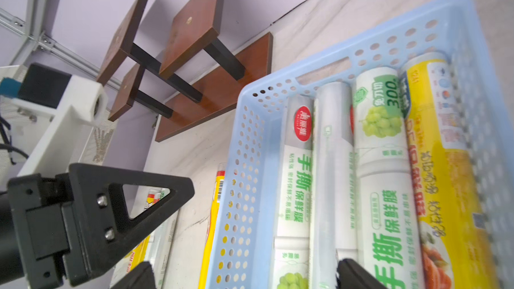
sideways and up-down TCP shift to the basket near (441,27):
18.5 cm to the right; 11.2 cm up
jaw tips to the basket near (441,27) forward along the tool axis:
15.4 cm
